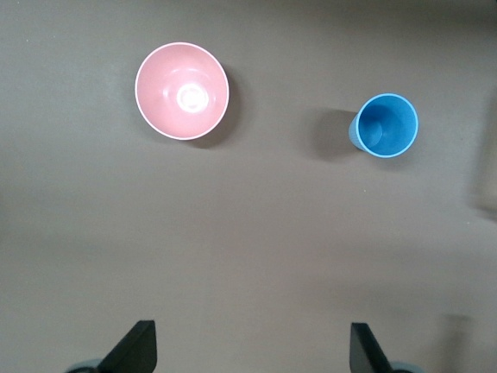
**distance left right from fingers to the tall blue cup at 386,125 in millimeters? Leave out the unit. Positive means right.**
+186

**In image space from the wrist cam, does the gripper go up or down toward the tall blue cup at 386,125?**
up

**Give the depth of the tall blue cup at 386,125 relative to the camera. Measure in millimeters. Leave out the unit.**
527

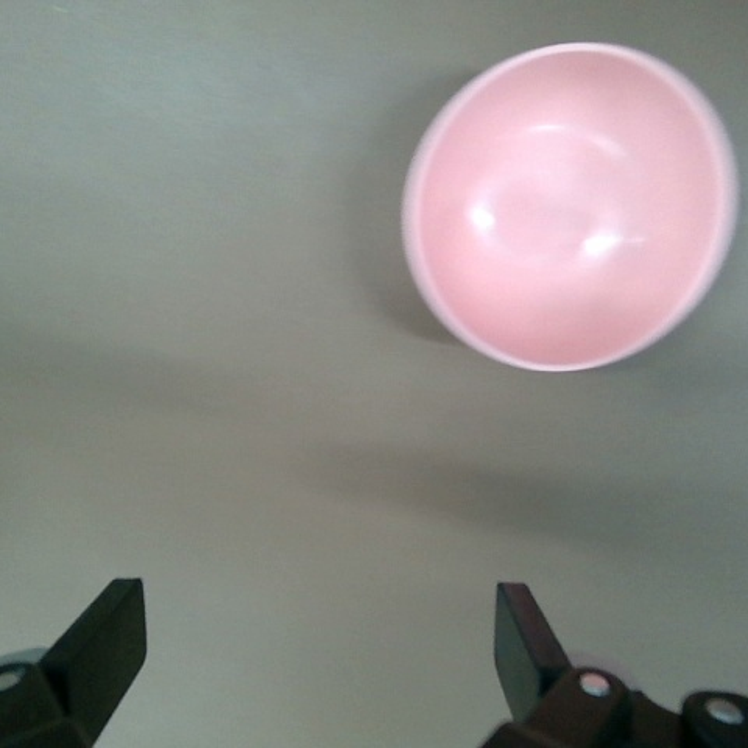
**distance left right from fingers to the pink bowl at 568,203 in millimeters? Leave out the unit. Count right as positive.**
+113

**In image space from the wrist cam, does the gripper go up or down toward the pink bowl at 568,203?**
up

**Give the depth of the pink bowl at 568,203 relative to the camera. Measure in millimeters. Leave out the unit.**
298

